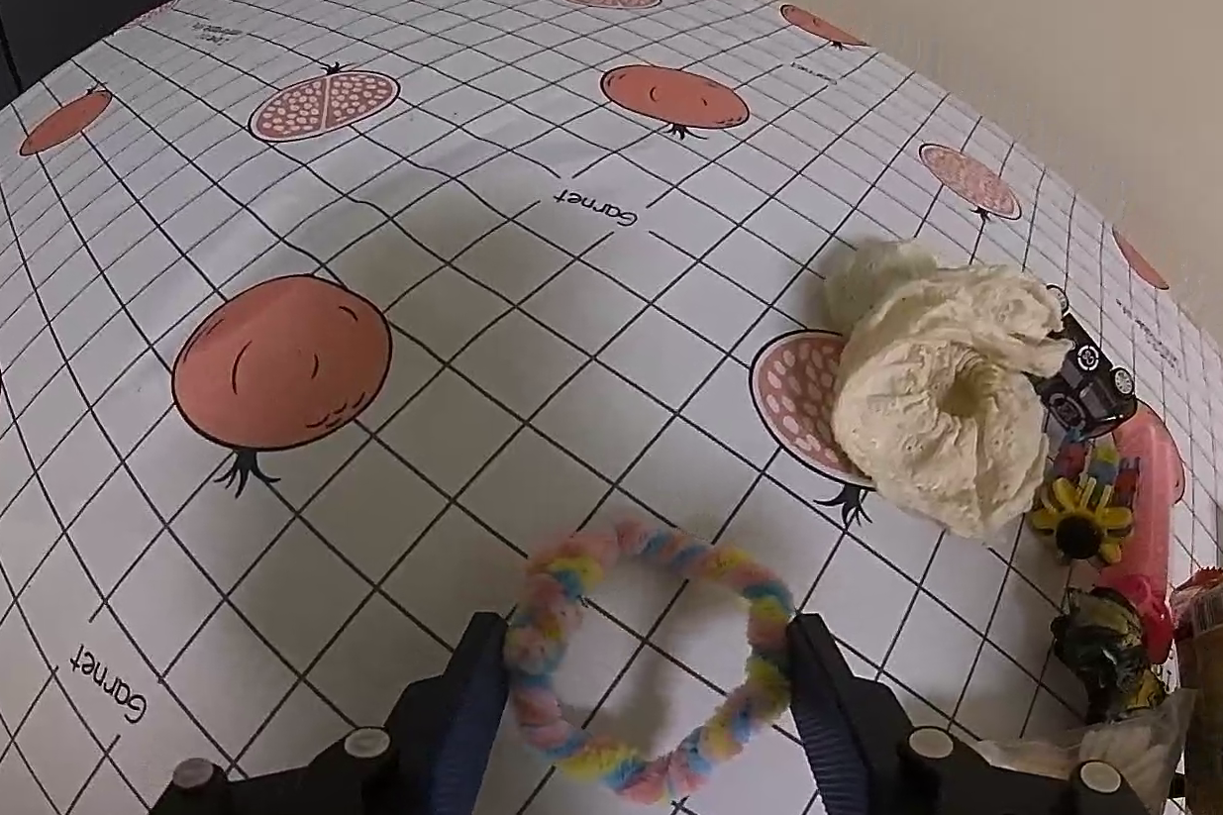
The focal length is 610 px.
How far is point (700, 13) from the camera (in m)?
0.316
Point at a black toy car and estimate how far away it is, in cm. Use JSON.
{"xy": [1087, 396], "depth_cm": 19.1}
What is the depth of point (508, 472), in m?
0.155
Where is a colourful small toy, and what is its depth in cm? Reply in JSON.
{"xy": [564, 575], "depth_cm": 12.5}
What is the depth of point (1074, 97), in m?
0.299
